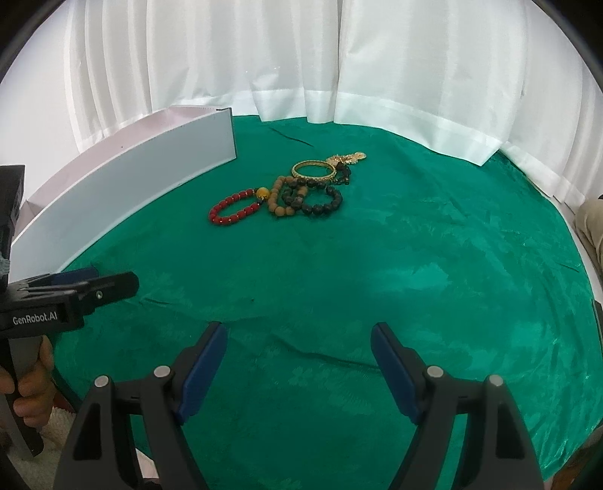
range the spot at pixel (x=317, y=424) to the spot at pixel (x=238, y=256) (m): 0.167
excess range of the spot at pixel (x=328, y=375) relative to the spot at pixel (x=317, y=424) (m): 0.023
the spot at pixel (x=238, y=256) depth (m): 0.226
